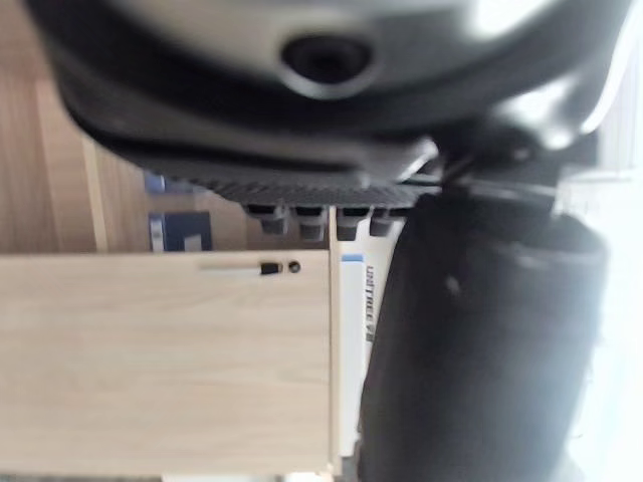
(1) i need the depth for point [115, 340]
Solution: 44.6 cm
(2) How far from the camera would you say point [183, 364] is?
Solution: 45.6 cm
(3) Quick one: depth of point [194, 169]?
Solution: 5.5 cm
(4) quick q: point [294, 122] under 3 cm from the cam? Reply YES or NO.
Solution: NO
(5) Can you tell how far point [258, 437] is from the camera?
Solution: 49.1 cm
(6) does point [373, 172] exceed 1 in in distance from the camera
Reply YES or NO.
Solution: YES
